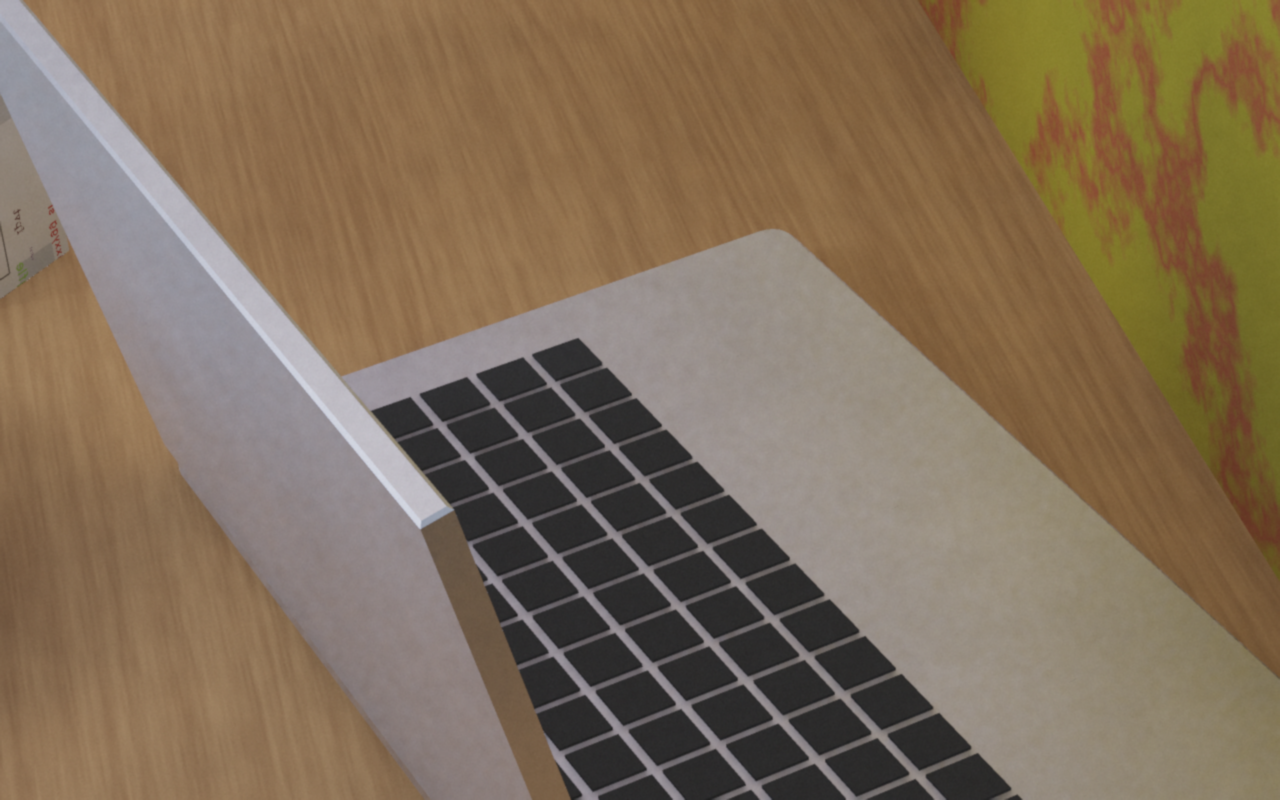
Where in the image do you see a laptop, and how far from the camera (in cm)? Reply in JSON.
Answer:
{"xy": [654, 527], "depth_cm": 103.6}

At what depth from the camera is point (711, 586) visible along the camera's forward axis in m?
1.012

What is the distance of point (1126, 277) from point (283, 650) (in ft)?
0.932

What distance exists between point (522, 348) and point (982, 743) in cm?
23.1

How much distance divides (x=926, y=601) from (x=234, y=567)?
8.00 inches

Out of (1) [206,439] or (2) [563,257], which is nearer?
(1) [206,439]

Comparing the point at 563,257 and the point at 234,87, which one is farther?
the point at 234,87

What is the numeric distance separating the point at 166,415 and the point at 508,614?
0.121 meters

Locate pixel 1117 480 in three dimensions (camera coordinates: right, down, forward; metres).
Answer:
(0.139, 0.023, 1.061)

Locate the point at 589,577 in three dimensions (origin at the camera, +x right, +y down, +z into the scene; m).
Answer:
(-0.014, 0.050, 1.019)

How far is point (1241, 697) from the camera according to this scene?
961 mm

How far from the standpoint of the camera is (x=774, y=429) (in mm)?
1072

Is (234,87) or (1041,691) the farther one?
(234,87)

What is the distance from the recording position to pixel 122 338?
1047 millimetres

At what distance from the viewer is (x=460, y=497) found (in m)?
1.053

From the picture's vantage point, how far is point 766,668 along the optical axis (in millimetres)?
982

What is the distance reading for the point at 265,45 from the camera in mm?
1303

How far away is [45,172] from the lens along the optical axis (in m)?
1.007
